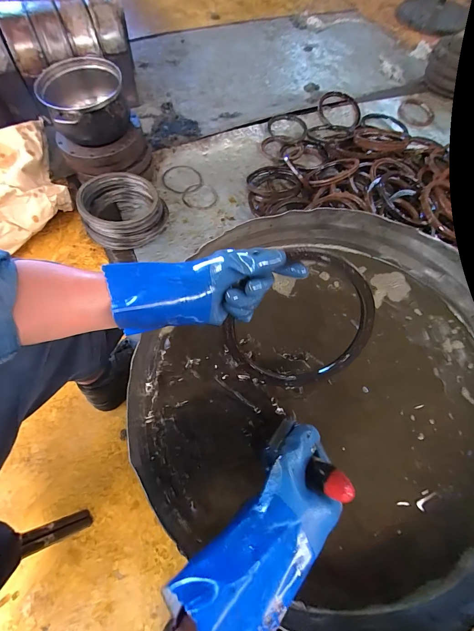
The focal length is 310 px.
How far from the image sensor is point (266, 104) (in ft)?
4.354

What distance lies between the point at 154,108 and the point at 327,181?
767 millimetres

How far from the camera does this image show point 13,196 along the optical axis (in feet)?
2.613

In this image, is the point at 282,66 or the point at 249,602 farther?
the point at 282,66

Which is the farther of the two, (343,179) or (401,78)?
(401,78)

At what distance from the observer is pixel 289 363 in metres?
0.499

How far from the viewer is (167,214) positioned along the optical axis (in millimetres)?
919

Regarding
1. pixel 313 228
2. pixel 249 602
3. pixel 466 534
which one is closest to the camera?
pixel 249 602

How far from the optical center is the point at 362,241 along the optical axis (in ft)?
1.893

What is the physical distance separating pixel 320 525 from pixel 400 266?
476mm

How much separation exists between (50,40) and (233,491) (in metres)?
1.451

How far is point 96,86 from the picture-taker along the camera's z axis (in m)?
0.897

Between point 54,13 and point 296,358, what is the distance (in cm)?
133.6

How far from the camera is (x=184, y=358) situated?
1.615 feet

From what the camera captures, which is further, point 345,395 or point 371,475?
point 345,395

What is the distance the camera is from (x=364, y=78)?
61.22 inches

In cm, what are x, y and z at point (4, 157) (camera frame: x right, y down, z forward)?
(-62.0, -42.2, 83.2)

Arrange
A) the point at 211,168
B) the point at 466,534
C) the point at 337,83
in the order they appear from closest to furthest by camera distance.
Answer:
the point at 466,534 < the point at 211,168 < the point at 337,83

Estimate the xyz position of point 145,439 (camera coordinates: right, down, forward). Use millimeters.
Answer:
(-127, 172, 431)

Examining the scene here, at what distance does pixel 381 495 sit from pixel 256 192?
860 millimetres

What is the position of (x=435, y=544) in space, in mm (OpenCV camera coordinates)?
(253, 292, 397)

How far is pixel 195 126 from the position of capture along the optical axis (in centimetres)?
111.8

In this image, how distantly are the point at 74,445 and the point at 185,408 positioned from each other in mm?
405
